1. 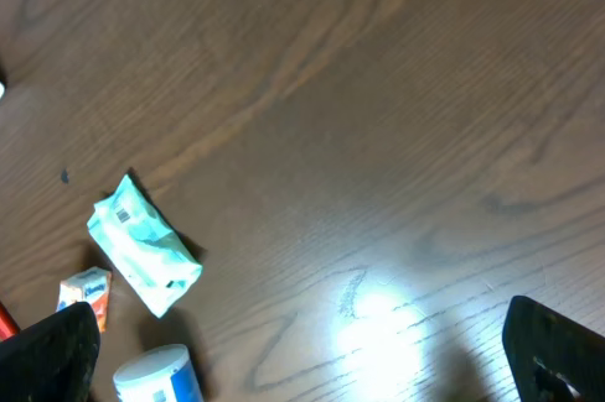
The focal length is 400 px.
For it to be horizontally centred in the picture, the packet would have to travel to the right.
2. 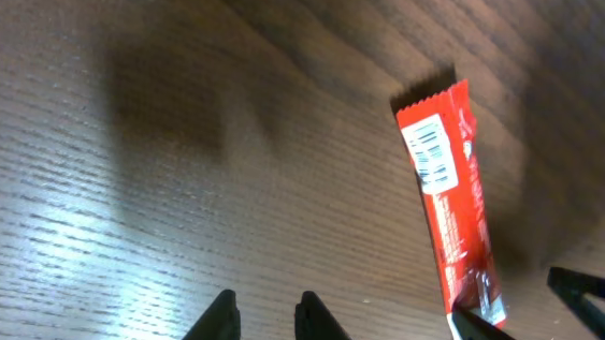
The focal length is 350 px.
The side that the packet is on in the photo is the right.
